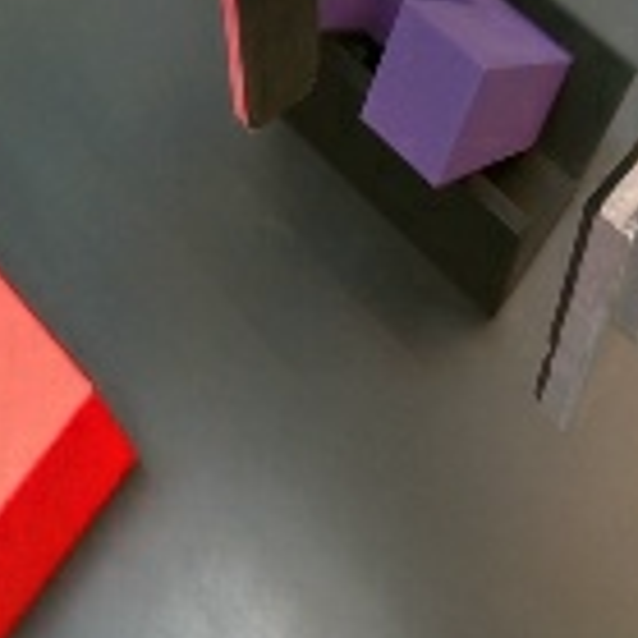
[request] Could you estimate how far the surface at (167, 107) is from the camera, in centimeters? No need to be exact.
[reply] It's 32 cm away.
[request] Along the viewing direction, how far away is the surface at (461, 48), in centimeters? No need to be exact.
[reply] Its depth is about 20 cm.
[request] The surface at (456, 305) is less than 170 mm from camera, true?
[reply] No.
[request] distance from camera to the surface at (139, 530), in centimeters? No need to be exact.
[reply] Looks like 26 cm.
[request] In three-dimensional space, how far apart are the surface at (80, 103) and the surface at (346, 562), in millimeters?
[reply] Around 188 mm.
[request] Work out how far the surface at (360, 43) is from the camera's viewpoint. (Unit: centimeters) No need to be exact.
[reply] It's about 31 cm away.
